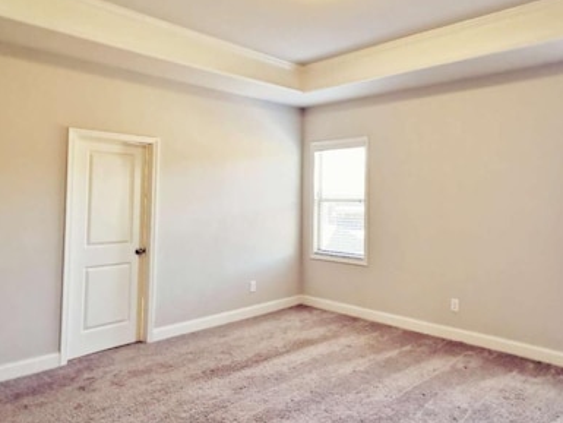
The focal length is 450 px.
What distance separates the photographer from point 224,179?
5346mm

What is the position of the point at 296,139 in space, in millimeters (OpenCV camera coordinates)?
(223, -979, 6058)

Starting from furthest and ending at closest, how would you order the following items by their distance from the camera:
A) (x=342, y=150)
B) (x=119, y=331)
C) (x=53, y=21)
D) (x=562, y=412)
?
1. (x=342, y=150)
2. (x=119, y=331)
3. (x=53, y=21)
4. (x=562, y=412)

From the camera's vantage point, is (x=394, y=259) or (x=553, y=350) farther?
(x=394, y=259)

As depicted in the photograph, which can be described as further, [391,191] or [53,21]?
[391,191]

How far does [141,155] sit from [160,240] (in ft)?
2.96

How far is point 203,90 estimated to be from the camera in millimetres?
5099

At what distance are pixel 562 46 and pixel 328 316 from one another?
3.82 metres

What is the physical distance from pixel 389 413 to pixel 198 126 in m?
3.50

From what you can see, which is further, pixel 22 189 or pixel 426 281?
pixel 426 281

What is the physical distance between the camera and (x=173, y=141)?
4915 mm

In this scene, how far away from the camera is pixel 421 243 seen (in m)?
4.81

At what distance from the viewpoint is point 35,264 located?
13.5 ft

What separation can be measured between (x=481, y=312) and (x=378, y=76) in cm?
260

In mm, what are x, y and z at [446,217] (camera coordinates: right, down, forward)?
(1764, 61, 4571)

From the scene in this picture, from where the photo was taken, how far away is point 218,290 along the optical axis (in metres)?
5.33

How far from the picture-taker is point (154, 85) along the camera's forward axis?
4.74m

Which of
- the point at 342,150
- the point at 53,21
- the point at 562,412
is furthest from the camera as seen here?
the point at 342,150

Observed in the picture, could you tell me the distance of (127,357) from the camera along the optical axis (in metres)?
4.40

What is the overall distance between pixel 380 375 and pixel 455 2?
3.09 meters

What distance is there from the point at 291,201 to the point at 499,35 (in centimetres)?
334

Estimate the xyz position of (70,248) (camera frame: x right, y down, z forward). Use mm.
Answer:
(-1852, 317, 4306)

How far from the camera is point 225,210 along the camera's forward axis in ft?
17.7
